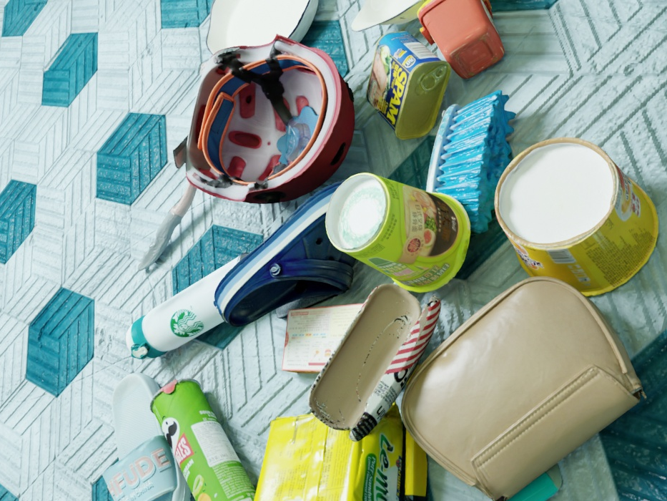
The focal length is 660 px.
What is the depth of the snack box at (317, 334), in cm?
75.7
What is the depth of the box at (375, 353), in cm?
65.3
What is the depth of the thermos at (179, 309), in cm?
89.3
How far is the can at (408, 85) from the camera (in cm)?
78.8
